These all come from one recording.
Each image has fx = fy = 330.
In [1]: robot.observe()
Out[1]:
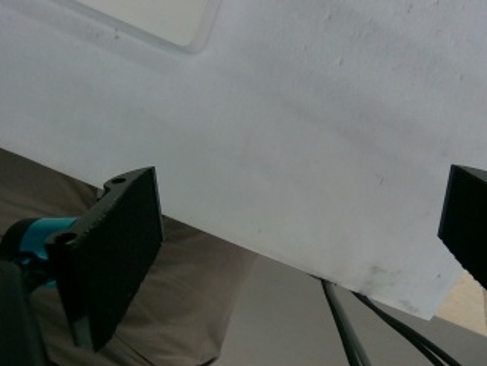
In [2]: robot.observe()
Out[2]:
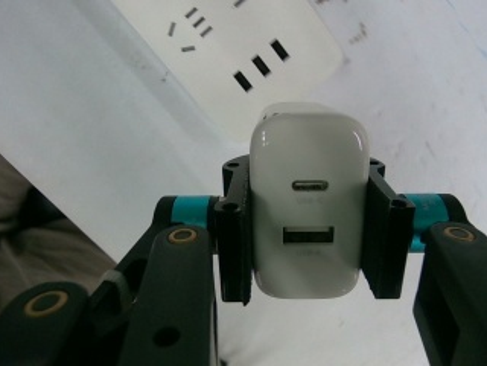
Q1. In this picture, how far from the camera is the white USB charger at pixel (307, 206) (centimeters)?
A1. Approximately 9.4cm.

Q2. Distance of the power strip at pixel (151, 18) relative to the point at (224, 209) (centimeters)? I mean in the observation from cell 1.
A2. Straight line: 14.9cm.

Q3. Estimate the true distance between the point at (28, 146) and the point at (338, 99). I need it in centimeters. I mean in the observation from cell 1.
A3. My estimate is 25.5cm.

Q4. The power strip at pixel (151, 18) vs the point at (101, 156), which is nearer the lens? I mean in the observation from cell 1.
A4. It looks like the power strip at pixel (151, 18) is nearer.

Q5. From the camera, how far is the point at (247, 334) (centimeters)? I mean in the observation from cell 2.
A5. Estimated at 27.1cm.

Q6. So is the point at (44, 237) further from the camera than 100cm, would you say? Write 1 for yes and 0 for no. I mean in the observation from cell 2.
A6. 0

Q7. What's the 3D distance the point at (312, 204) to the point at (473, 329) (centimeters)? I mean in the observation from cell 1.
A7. My estimate is 20.4cm.

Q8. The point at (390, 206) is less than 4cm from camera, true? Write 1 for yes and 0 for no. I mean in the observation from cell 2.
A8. 0

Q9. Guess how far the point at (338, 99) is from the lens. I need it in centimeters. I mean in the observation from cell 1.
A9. It's about 24.9cm away.

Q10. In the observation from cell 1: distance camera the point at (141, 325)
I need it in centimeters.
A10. 42.9cm, roughly.

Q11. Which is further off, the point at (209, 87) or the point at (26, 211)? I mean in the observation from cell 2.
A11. I'd go with the point at (26, 211).

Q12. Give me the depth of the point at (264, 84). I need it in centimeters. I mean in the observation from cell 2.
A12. Around 19.5cm.

